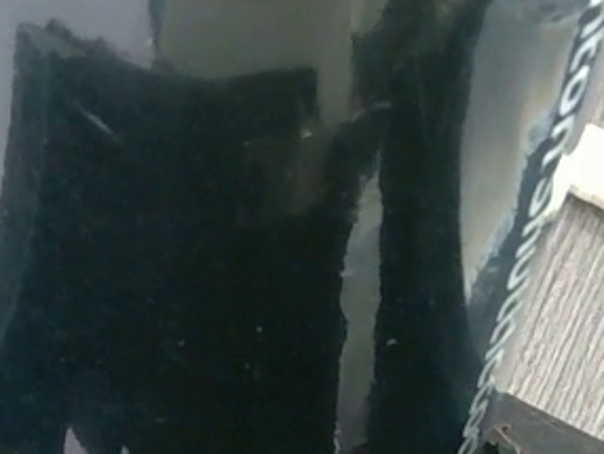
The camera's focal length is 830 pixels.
The point at (x=412, y=281) to the point at (x=165, y=273), how far (cm)? Answer in a sentence.
=> Going straight from the point at (x=412, y=281) to the point at (x=165, y=273) covers 1.9 centimeters.
The point at (x=303, y=246) to the point at (x=455, y=275), how far (cm)? Answer in a sentence.
=> Going straight from the point at (x=303, y=246) to the point at (x=455, y=275) covers 1.4 centimeters.
The point at (x=273, y=400) to the point at (x=488, y=362), how far (cm)? Answer in a sentence.
=> Going straight from the point at (x=273, y=400) to the point at (x=488, y=362) covers 2.3 centimeters.
Estimate the distance between the camera and the point at (x=488, y=362). Use cm. Answer in a sentence.
=> The point at (x=488, y=362) appears at a camera distance of 7.9 centimeters.
What's the z-distance of the point at (x=303, y=246) from the camera (cm)? Answer in a sentence.
=> From the lens, the point at (x=303, y=246) is about 6.1 centimeters away.
